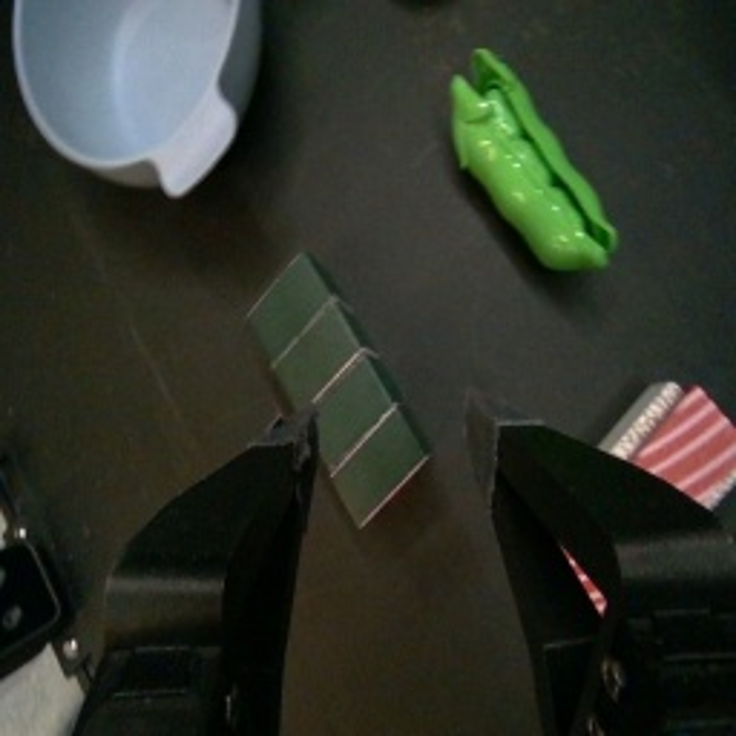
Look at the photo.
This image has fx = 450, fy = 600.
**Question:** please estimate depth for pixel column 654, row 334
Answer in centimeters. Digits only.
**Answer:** 20

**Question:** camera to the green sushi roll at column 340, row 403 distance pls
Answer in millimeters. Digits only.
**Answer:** 194

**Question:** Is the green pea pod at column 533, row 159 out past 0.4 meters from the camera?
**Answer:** nope

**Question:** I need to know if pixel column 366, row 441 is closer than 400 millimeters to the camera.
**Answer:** yep

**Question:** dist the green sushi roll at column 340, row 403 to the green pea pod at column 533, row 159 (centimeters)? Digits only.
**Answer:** 12

